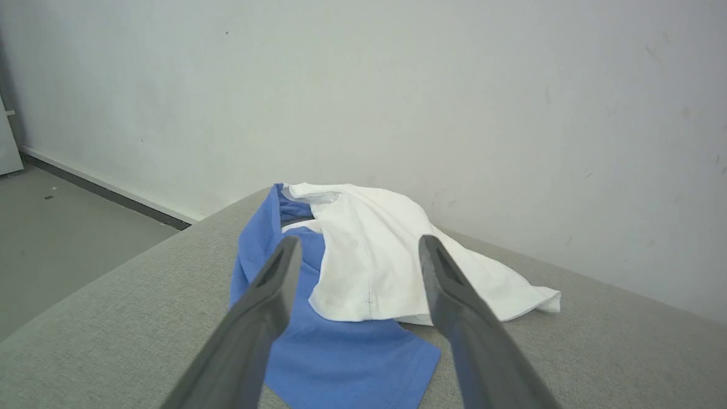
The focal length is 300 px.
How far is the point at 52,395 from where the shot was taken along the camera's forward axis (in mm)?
188

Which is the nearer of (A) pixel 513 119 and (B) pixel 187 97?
(A) pixel 513 119

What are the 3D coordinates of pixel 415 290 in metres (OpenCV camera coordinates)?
(0.046, 0.077, 0.263)

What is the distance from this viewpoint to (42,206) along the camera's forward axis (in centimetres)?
104.5

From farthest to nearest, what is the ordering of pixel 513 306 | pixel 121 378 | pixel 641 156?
pixel 641 156
pixel 513 306
pixel 121 378

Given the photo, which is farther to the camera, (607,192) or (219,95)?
(219,95)

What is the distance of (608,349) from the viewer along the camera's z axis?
11.21 inches

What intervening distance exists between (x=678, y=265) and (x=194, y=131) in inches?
44.23

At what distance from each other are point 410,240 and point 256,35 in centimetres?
58.1

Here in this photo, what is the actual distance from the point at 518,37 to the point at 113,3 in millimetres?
945

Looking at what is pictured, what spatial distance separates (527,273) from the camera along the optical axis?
15.60 inches

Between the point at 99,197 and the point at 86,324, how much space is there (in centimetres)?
120.5

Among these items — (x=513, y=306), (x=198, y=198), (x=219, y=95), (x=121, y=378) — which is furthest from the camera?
(x=198, y=198)

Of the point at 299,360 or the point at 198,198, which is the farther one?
the point at 198,198

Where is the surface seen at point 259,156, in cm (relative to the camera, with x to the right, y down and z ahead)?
(-26.4, -11.9, 77.9)

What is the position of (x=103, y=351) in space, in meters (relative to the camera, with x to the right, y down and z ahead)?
(-0.199, 0.112, 0.221)

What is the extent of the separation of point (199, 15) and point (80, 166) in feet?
2.769

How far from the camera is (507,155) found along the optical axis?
0.561m

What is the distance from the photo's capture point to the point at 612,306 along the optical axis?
1.164 ft

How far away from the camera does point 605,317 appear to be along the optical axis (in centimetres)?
33.3

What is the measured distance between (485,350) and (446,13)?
584 mm

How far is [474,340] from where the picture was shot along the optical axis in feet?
0.216

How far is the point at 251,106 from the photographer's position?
28.70 inches
